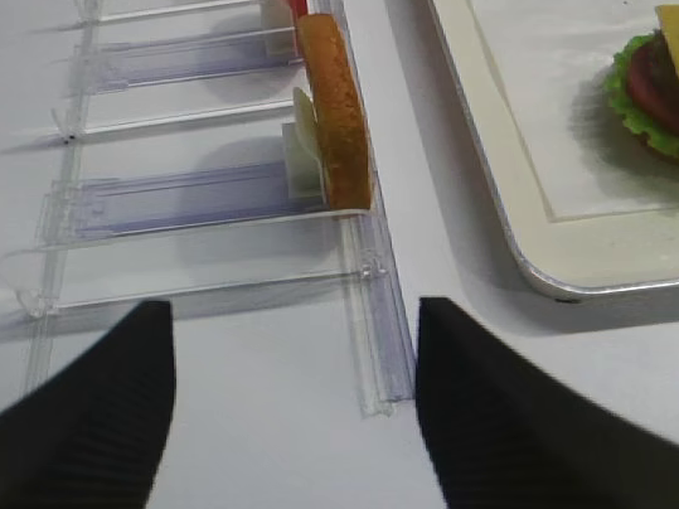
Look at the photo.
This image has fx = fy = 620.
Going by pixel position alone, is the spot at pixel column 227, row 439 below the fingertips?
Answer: yes
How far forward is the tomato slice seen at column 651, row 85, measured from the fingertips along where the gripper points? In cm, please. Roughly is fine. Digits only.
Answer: 21
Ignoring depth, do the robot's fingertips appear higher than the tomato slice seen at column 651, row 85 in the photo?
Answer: no
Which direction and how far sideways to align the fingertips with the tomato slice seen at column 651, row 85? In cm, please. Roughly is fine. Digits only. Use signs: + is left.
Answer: -19
